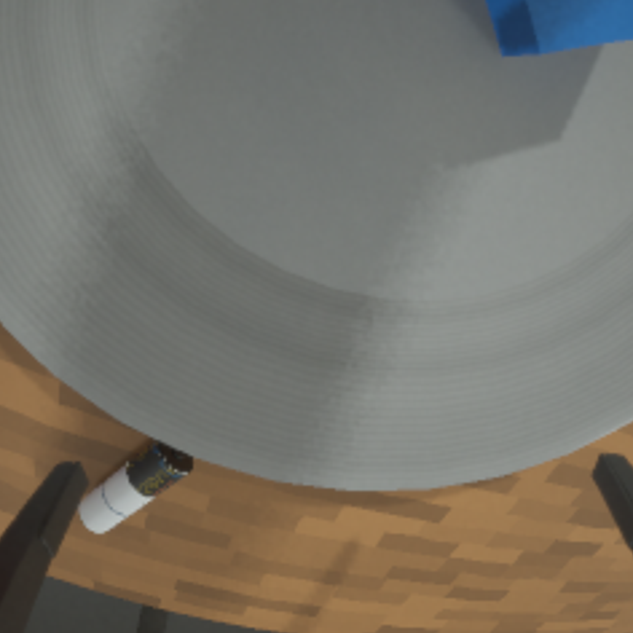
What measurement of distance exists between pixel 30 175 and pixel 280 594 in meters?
0.19

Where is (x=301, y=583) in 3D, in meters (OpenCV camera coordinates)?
(-0.007, 0.112, 0.190)

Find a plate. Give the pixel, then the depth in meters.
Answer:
[323, 68], 0.103 meters

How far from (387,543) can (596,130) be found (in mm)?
160

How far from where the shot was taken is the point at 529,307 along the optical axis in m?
0.13

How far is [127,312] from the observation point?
0.12 m

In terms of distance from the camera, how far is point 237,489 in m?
0.16

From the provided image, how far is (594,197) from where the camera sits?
0.12m

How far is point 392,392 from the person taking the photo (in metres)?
0.13

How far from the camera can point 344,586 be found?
192 millimetres

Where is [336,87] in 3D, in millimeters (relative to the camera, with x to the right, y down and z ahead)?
(4, -52, 105)

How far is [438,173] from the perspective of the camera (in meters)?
0.11

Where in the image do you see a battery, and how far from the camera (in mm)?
[135,486], 144 mm

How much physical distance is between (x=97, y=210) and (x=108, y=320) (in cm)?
2.8

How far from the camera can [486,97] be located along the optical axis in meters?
0.11
